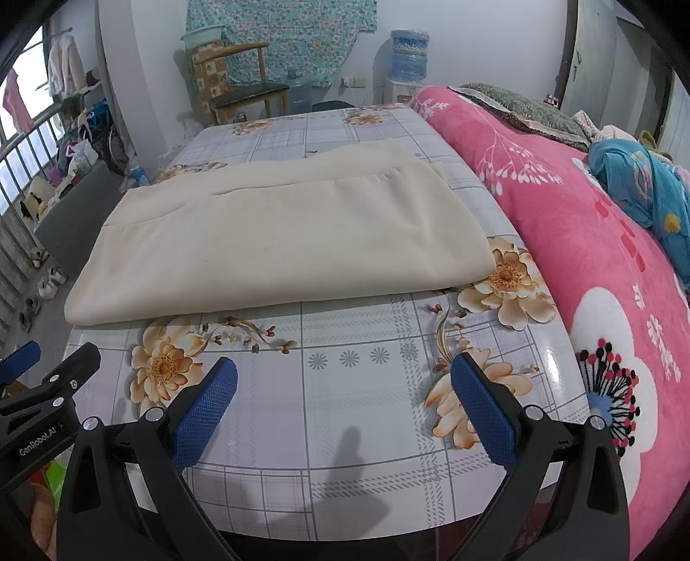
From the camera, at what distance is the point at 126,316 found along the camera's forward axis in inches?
8.31

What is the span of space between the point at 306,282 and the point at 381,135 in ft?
1.26

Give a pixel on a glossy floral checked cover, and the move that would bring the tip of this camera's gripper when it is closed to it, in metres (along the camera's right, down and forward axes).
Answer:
[367, 432], offset (0.017, 0.068, 0.040)

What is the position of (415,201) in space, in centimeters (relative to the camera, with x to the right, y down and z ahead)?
(8.1, -9.3, 27.4)

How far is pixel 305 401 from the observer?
18.5 centimetres

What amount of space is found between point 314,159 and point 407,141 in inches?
7.47

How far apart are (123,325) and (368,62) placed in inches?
80.20

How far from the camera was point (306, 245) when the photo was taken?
23.8cm

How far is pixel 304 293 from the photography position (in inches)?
8.56

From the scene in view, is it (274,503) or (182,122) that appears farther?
(182,122)

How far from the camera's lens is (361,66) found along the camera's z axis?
1.40 meters

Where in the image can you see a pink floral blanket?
(582,259)

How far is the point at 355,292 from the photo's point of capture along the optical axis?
8.86 inches

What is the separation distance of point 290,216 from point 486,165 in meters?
0.34

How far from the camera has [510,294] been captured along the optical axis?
0.22 meters

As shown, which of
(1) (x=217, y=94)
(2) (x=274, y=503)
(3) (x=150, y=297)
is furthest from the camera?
(1) (x=217, y=94)

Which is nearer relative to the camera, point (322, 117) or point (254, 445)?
point (254, 445)

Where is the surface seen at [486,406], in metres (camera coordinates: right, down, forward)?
(0.050, 0.042, 0.075)

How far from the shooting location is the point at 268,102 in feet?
4.42
